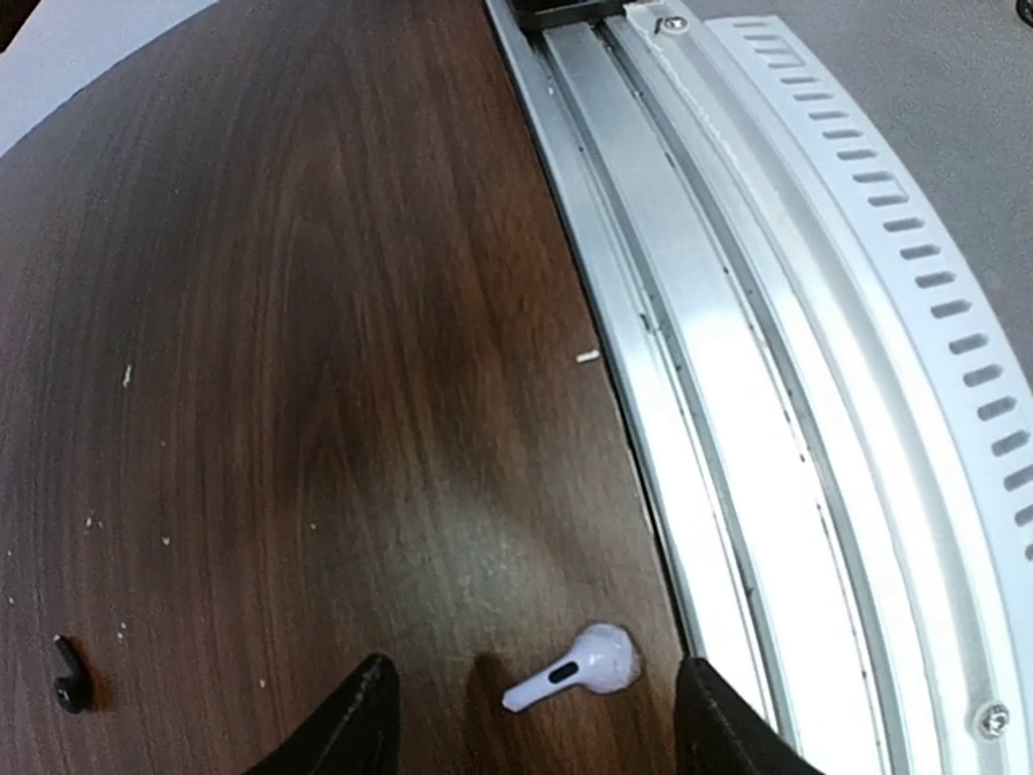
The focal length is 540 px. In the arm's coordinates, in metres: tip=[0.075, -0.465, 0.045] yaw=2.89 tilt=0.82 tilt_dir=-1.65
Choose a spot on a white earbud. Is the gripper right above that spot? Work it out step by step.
White earbud: at (601, 661)
Where the gripper would land: (557, 670)
Gap right in the picture ≈ 0.011 m
Gap up in the picture ≈ 0.003 m
Picture right, in the arm's axes = (cos(yaw), sin(yaw)) = (cos(2.89), sin(2.89)) = (-0.969, 0.249)
Picture up, in the arm's axes = (-sin(yaw), cos(yaw)) = (-0.249, -0.969)
Move = gap right · picture right + gap up · picture up = 0.011 · (-0.969, 0.249) + 0.003 · (-0.249, -0.969) = (-0.011, 0.000) m
New position = tip + move = (0.075, -0.465) + (-0.011, 0.000) = (0.064, -0.465) m
Length of the move = √((-0.011)² + 0.000²) = 0.011 m
Lined up (within 0.02 m)? 0.011 < 0.02, so yes
